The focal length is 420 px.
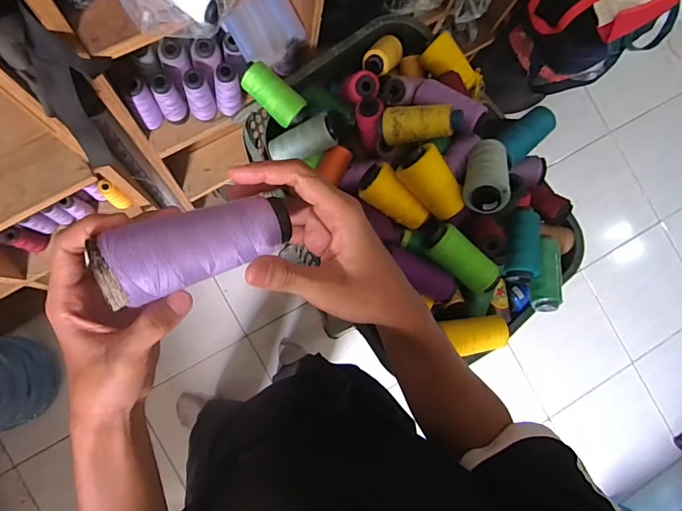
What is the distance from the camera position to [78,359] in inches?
9.91

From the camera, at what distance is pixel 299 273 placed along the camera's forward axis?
0.833 feet

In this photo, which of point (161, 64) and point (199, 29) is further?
point (161, 64)

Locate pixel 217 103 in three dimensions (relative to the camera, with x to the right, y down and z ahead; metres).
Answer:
(-0.226, -0.276, 0.782)

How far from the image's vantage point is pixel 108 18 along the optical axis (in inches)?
19.94

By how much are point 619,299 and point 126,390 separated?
1.799 m

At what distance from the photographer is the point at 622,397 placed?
1599 millimetres

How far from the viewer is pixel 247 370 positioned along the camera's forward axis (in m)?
1.356

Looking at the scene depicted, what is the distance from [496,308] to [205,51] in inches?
24.99

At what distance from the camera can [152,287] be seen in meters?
0.237

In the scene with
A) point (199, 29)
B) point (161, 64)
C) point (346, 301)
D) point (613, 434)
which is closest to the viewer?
point (346, 301)

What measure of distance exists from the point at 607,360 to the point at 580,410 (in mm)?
215

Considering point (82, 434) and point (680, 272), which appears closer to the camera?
point (82, 434)

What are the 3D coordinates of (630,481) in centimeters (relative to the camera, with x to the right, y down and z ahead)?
(105.4, 82.8, 152.2)

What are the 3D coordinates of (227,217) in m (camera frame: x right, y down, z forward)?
(-0.069, -0.022, 0.255)

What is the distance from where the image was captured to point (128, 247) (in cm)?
22.8

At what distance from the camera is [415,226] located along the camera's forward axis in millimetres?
623

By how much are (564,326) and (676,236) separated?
55.3 cm

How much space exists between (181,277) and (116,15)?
1.413ft

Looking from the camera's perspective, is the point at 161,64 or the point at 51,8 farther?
the point at 161,64

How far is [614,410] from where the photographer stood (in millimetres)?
1595

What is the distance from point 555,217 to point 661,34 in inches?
33.32

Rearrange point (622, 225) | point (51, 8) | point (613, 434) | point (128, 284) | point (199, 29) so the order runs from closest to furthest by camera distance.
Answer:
1. point (128, 284)
2. point (51, 8)
3. point (199, 29)
4. point (613, 434)
5. point (622, 225)
